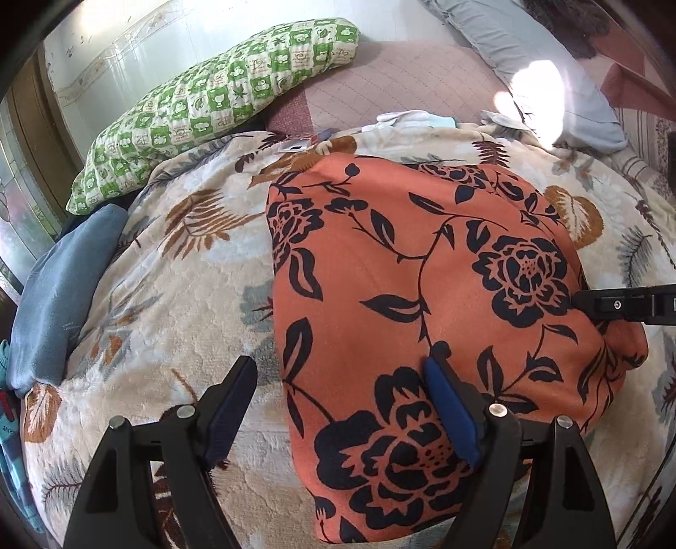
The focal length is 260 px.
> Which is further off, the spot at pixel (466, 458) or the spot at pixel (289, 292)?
spot at pixel (289, 292)
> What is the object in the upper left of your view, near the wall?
It is a pillow with a green and white checked pattern.
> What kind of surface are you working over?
I'm working over what looks like a bed, covered with a soft patterned blanket.
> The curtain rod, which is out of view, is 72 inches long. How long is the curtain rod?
The curtain rod is 72 inches long.
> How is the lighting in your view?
Bright daylight, with a glaring patch at upper right.
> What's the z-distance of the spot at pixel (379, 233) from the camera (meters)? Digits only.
0.149
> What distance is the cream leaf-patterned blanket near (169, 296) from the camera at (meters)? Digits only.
0.221
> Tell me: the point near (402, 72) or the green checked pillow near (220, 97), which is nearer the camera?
green checked pillow
